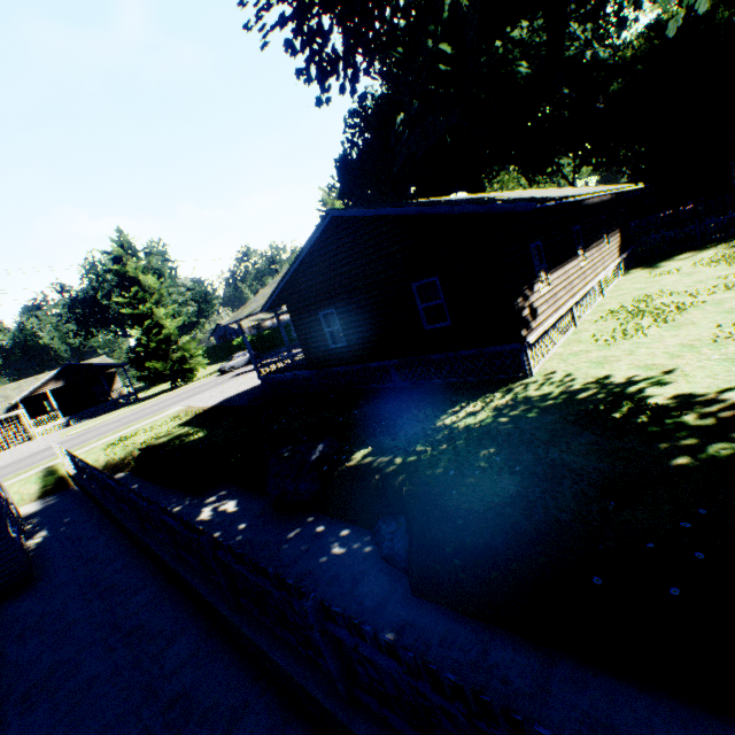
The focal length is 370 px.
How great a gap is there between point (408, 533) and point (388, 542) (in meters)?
0.60

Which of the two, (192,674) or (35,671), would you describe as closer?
(192,674)

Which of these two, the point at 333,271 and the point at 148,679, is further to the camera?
the point at 333,271

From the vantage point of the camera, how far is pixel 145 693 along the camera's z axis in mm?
5812

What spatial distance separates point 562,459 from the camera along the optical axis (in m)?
6.44

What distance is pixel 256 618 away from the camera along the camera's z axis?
5129 mm

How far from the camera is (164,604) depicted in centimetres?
774

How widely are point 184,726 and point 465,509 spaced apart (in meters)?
5.00

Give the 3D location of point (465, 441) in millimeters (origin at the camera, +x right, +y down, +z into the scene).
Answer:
(2194, 1655, 8211)

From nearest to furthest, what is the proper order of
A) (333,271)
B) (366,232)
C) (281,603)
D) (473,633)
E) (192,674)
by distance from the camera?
(281,603) → (473,633) → (192,674) → (366,232) → (333,271)

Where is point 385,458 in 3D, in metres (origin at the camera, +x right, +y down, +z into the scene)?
(0.42, 2.16, 8.68)

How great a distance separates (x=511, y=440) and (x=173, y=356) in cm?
4339

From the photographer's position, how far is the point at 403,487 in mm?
7254

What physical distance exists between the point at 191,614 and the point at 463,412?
7.47 metres

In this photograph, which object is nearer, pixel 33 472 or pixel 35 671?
pixel 35 671

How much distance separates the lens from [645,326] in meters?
11.6

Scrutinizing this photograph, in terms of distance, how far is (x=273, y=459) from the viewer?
10.6 meters

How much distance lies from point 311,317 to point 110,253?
36.4 meters

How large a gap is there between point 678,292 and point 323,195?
94.9ft

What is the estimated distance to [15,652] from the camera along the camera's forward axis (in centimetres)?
779

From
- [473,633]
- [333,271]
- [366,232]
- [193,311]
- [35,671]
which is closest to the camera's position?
[473,633]

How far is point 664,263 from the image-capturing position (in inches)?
808

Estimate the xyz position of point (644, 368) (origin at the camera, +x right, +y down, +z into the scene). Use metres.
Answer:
(6.67, 0.01, 8.84)
